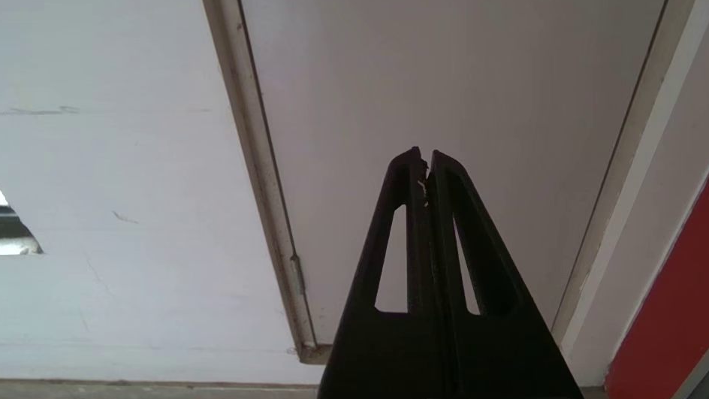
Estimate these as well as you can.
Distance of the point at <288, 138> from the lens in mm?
816 mm
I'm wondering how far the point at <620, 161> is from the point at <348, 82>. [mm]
473 mm
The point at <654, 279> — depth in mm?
922 mm
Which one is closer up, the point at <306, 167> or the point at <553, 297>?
The point at <306, 167>
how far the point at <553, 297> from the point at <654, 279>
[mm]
227 mm
